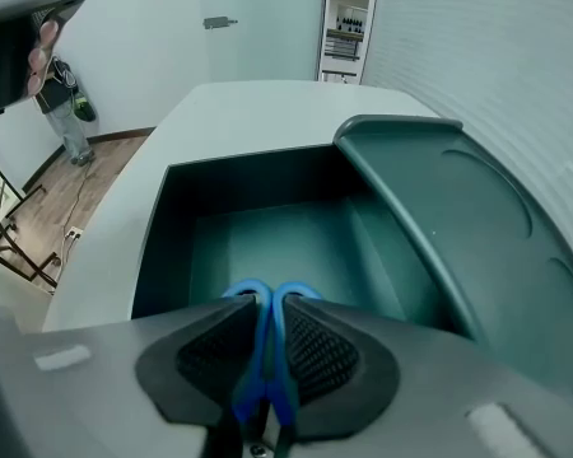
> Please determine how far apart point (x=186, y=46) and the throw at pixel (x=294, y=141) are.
Not in frame.
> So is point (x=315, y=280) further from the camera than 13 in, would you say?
No.
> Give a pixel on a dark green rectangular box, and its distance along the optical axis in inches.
(x=245, y=171), 5.5 in
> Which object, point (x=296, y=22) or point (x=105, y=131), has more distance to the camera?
Point (x=105, y=131).
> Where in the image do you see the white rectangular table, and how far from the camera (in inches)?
(x=245, y=111), 12.1 in
